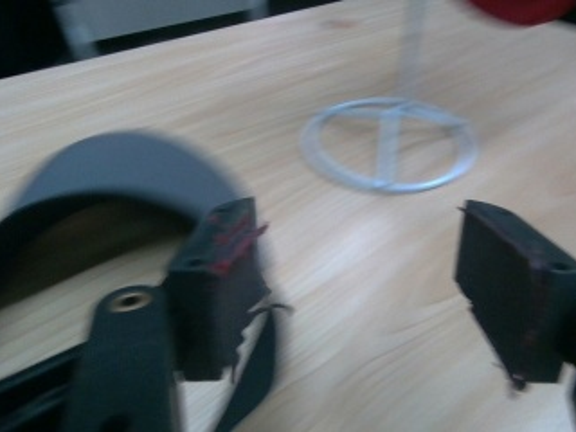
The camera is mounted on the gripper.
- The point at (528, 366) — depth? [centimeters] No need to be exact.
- The camera is 7 cm from the point at (528, 366).
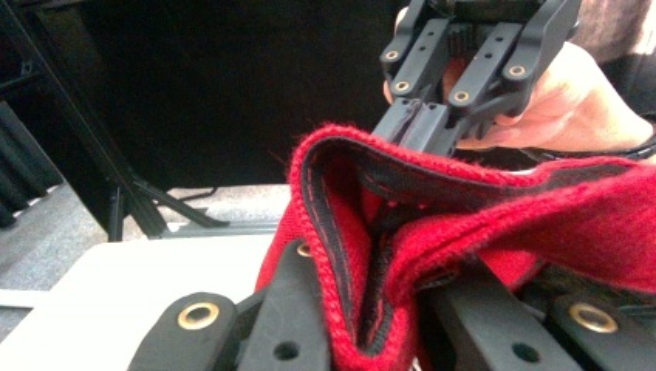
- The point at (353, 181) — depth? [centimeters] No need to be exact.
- The camera is 8 cm from the point at (353, 181).
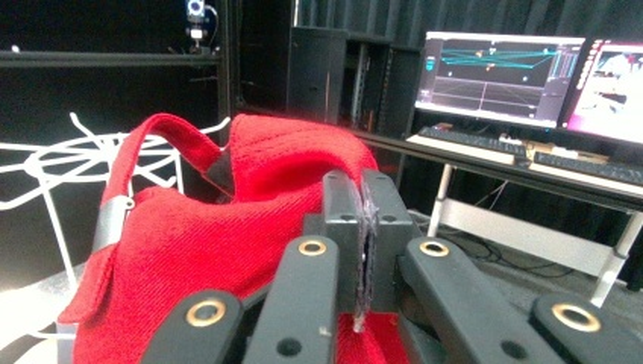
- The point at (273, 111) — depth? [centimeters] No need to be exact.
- The camera is 158 cm from the point at (273, 111).
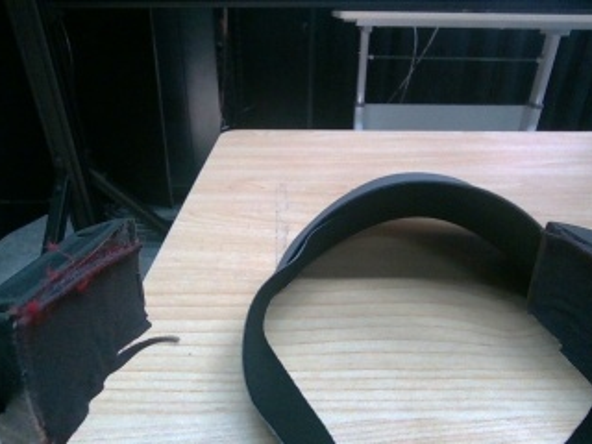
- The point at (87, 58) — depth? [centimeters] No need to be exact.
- The camera is 126 cm from the point at (87, 58).
